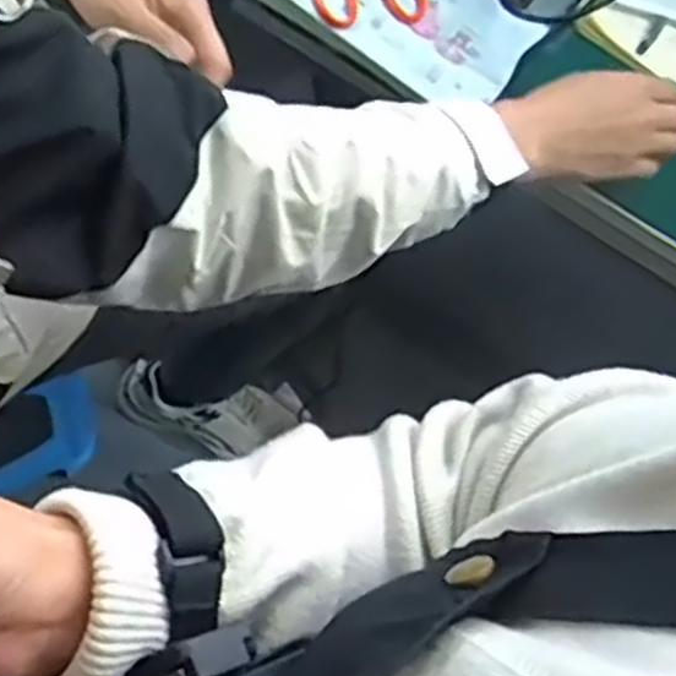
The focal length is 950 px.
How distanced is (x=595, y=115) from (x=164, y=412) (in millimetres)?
855

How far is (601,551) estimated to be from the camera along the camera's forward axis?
0.873ft

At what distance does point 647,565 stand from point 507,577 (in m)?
0.039

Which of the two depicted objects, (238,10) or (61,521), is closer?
(61,521)

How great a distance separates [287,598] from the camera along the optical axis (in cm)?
33.4

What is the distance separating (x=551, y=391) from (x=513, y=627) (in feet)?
0.411

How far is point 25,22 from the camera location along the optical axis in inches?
17.63

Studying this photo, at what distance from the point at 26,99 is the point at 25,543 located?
9.94 inches

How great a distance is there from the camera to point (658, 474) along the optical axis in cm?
26.5

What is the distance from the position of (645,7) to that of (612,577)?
0.789 m

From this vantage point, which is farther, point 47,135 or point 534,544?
point 47,135

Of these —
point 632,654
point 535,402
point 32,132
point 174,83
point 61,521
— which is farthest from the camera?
point 174,83

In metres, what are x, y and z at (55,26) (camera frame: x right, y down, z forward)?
(-0.140, -0.154, 0.460)

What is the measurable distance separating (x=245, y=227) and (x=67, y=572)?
12.17 inches

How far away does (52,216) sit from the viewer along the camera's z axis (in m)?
0.478

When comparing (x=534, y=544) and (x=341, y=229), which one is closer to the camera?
(x=534, y=544)

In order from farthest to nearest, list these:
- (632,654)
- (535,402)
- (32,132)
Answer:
(32,132)
(535,402)
(632,654)

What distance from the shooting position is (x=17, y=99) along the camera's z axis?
44.7 centimetres

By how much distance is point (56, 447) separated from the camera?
128.8 centimetres

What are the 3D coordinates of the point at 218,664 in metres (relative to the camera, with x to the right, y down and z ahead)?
(-0.039, 0.106, 0.305)

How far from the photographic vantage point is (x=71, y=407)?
50.73 inches

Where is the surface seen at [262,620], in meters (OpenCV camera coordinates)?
(-0.027, 0.099, 0.333)

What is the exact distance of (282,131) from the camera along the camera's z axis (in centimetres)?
56.3
